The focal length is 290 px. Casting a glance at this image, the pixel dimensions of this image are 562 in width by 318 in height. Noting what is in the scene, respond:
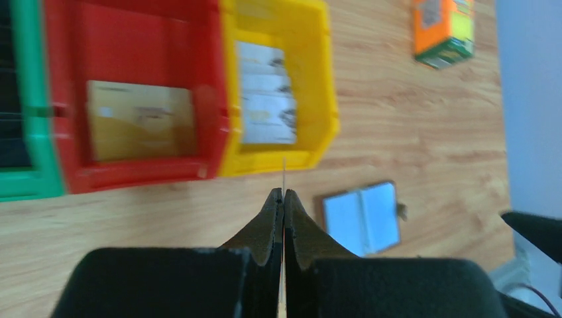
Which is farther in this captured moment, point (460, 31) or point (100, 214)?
point (460, 31)

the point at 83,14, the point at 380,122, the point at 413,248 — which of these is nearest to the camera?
the point at 83,14

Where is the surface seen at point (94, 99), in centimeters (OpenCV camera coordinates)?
(-16.9, -5.5, 25.0)

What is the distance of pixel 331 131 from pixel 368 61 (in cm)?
20.7

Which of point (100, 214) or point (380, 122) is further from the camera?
point (380, 122)

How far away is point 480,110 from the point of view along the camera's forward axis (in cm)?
63.0

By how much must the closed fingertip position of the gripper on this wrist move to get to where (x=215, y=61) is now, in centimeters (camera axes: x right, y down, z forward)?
(-5.8, -10.3, 9.2)

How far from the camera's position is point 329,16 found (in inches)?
16.11

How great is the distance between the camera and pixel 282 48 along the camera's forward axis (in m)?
0.355

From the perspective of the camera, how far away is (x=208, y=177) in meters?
0.273

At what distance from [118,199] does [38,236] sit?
0.063 m

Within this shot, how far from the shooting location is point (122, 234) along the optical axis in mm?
264

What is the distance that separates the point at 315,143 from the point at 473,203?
1.522 feet

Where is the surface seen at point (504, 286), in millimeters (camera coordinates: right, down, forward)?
(501, 286, 648)

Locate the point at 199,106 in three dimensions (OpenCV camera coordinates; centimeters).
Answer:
(-8.7, -5.5, 28.5)

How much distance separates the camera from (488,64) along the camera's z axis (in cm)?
65.7

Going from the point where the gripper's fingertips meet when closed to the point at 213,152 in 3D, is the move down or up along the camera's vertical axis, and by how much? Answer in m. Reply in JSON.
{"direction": "up", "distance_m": 0.026}

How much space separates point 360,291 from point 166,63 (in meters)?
0.309

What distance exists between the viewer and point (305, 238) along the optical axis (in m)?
0.085

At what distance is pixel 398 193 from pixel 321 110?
0.240m

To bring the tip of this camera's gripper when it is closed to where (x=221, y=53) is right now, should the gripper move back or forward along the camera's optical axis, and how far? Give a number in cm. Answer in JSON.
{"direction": "forward", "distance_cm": 9.1}

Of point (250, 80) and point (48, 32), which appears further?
point (250, 80)

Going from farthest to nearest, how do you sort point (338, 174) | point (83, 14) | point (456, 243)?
point (456, 243) > point (338, 174) > point (83, 14)

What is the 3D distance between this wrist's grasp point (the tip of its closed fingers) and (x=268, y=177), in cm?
19.8

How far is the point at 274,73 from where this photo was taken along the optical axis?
0.346 meters

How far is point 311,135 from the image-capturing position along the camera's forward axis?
1.081 ft

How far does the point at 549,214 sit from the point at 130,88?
34.83 inches
